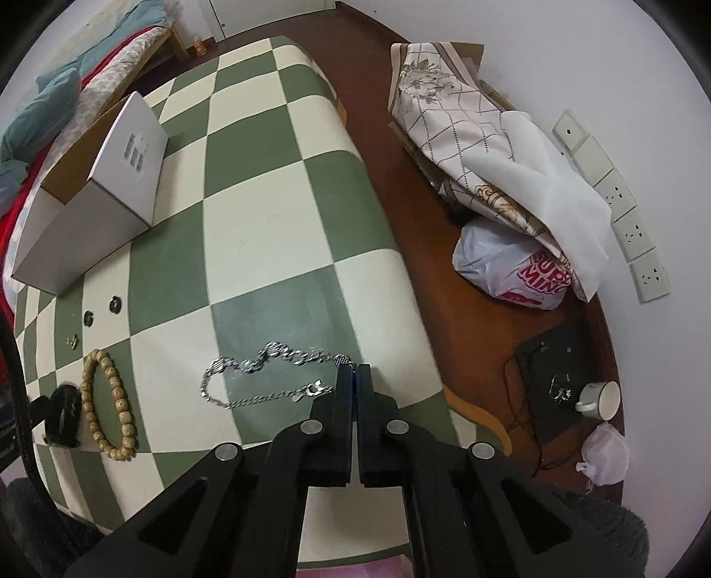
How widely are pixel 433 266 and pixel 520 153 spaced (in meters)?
0.327

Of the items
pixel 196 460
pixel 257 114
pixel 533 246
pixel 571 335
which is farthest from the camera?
pixel 571 335

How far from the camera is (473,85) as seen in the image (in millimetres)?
486

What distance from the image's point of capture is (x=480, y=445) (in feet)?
0.216

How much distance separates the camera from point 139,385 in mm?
136

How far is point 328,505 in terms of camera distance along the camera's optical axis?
0.378 feet

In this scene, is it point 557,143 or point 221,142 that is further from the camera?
point 557,143

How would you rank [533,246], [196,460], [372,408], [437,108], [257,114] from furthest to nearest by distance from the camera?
1. [437,108]
2. [533,246]
3. [257,114]
4. [196,460]
5. [372,408]

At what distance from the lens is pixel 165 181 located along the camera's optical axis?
0.177m

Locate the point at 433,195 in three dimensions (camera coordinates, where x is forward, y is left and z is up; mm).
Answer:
(668, -213, 283)

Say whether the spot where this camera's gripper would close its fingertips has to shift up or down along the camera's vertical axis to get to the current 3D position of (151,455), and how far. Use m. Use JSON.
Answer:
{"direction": "down", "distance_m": 0.066}

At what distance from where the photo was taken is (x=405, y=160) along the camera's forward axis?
2.320 ft

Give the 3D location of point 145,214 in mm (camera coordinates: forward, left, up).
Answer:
(157, 159, 67)

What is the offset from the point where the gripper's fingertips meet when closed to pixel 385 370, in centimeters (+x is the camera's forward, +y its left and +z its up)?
(0.2, -1.4, 0.3)

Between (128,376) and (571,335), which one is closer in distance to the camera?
(128,376)

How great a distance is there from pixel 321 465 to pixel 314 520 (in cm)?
8.6

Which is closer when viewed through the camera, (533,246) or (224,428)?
(224,428)

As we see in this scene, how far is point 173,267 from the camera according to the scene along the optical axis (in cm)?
15.4

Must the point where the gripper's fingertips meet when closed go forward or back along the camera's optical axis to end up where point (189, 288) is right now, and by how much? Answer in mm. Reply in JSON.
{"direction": "forward", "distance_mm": 20}

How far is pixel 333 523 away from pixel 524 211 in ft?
1.584

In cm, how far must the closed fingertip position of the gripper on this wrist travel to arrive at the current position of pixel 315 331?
3.1

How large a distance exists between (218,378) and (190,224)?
107mm

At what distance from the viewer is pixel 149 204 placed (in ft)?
0.531

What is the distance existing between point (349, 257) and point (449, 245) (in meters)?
0.548

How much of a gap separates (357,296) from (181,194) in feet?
0.524

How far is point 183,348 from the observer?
0.140m

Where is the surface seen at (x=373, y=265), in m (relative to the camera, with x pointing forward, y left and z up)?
(0.145, -0.011, 0.020)
